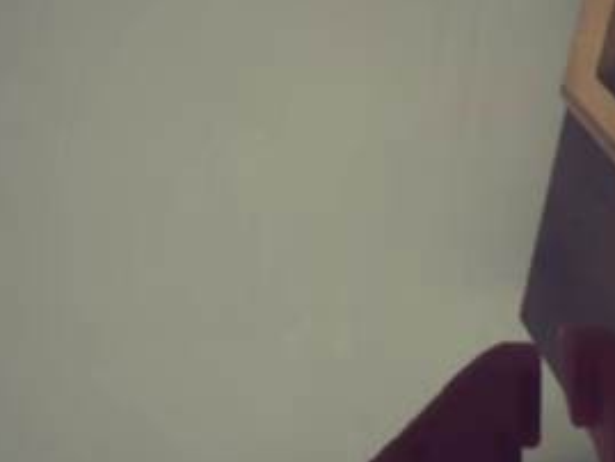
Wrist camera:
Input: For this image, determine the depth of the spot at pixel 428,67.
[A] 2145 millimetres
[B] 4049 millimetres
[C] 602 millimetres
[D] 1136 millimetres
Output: [D]
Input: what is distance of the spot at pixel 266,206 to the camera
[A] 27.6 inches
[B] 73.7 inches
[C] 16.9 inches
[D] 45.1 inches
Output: [D]
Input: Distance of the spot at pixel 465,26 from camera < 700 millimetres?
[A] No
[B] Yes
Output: [A]
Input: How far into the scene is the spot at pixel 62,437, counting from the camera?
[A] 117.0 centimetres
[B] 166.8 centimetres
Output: [A]
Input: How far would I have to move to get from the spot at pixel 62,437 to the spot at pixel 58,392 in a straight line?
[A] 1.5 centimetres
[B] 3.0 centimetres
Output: [B]
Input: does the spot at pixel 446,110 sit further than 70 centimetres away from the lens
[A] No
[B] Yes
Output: [B]
